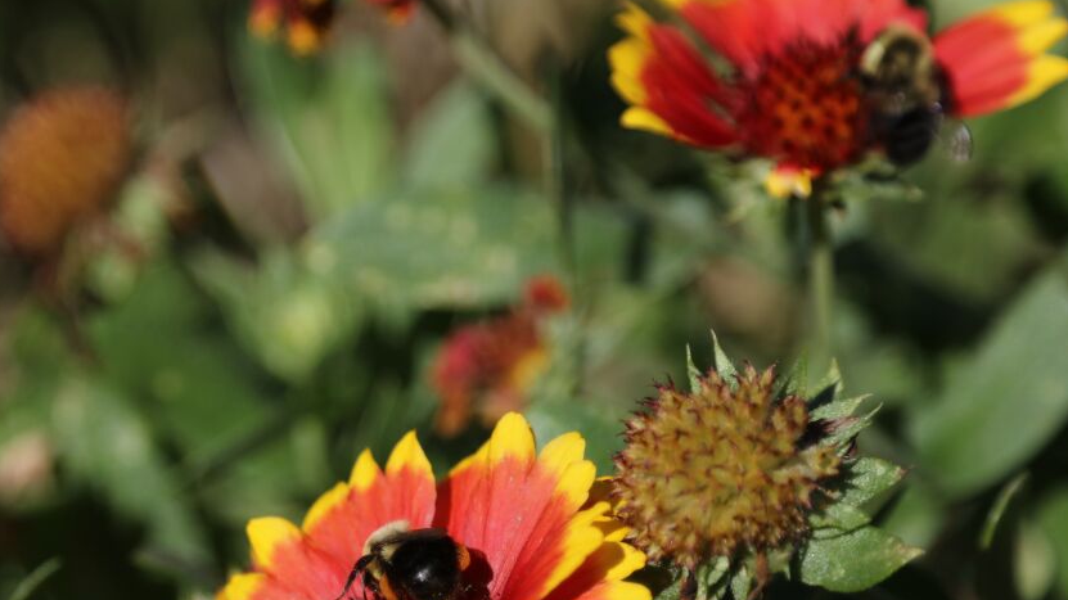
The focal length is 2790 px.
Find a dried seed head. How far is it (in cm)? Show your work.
Location: (722, 469)
Endpoints: (613, 509), (829, 431)
Size in pixels = √((829 - 613)² + (509 - 431)²) = 230 px
Physical size ≈ 2.3 cm
Distance from the camera = focal length · physical size / size in pixels = 2790 · 2.3 / 230 = 27.9 cm
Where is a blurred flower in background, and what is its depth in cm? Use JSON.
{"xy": [821, 57], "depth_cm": 33.2}
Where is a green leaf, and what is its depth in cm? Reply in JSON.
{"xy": [1048, 350], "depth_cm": 38.1}
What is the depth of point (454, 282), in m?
0.41
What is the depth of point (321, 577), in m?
0.31
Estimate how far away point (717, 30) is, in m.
0.34
